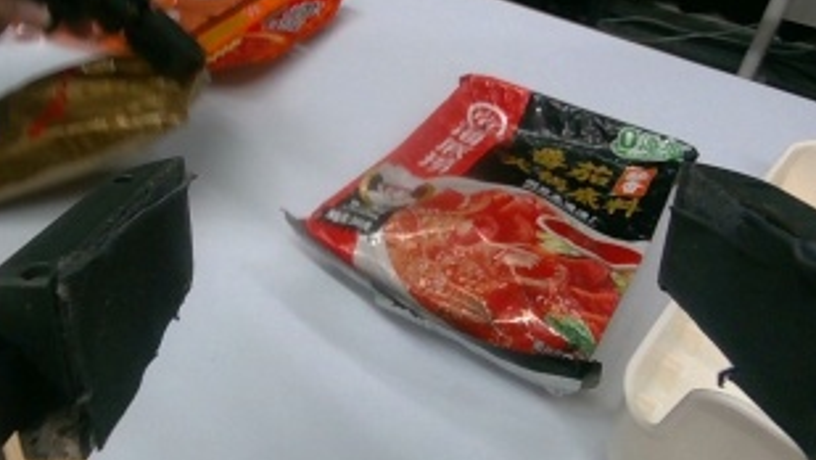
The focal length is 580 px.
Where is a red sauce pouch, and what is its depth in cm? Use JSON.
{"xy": [492, 226], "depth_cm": 26.5}
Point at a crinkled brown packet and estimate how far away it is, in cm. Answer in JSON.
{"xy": [99, 107], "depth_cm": 31.3}
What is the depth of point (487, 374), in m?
0.247
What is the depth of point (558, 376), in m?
0.215
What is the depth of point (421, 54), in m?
0.481
